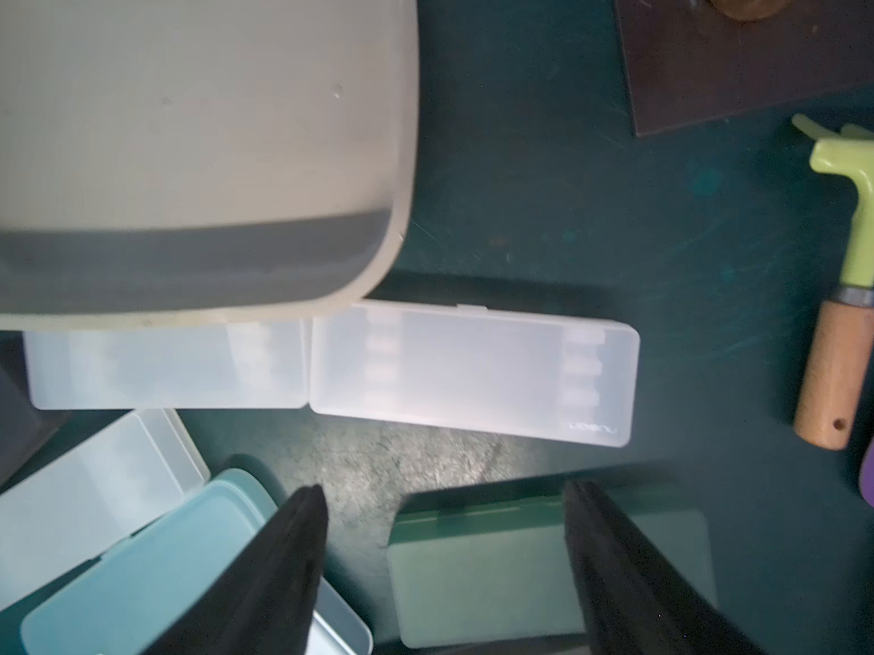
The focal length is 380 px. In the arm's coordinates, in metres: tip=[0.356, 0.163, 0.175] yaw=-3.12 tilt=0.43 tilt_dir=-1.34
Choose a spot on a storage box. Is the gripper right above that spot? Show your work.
Storage box: at (473, 368)
Where the gripper would land: (465, 380)
Gap right in the picture ≈ 0.004 m
Gap up in the picture ≈ 0.007 m
Picture right, in the arm's axes = (cos(yaw), sin(yaw)) = (cos(-3.12), sin(-3.12)) = (-1.000, -0.022)
Picture up, in the arm's axes = (-sin(yaw), cos(yaw)) = (0.022, -1.000)
Move = gap right × picture right + gap up × picture up = 0.004 × (-1.000, -0.022) + 0.007 × (0.022, -1.000) = (-0.004, -0.007) m
Goal = tip + move = (0.356, 0.163) + (-0.004, -0.007) = (0.352, 0.156) m
Distance to move = √((-0.004)² + (-0.007)²) = 0.008 m
Lined up (within 0.02 m)? 0.008 < 0.02, so yes
